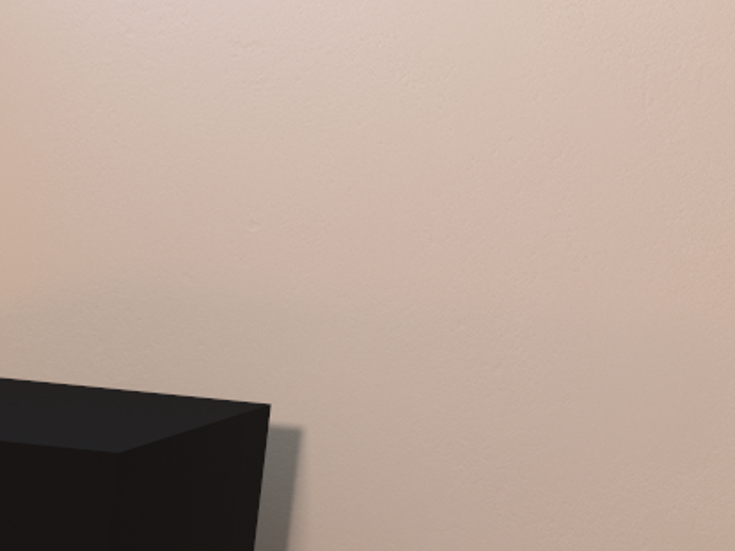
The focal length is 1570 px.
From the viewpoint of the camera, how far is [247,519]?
98.7 inches

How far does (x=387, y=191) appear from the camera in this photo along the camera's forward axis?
2.87 meters

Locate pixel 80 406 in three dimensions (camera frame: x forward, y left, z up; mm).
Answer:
(2281, 406, -185)

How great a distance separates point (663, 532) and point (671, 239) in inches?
20.6

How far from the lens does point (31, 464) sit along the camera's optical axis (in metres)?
1.80

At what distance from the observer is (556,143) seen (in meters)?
2.83

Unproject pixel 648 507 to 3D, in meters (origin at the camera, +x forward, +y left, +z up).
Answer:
(2.80, -0.50, -0.41)

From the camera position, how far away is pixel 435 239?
2855 mm

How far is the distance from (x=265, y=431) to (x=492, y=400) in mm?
480

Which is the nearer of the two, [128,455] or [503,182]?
[128,455]

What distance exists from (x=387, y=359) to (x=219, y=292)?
1.10 feet

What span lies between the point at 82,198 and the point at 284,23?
50 centimetres

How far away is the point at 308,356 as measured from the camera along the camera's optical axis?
9.48 feet

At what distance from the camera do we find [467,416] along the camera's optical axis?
2.84m

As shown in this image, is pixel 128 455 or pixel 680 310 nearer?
pixel 128 455

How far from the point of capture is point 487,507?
2840mm

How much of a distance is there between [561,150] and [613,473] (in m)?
0.59

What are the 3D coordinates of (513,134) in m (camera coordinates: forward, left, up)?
(2.84, -0.27, 0.26)

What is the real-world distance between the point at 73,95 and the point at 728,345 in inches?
50.8

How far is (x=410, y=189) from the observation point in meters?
2.87

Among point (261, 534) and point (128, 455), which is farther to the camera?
point (261, 534)
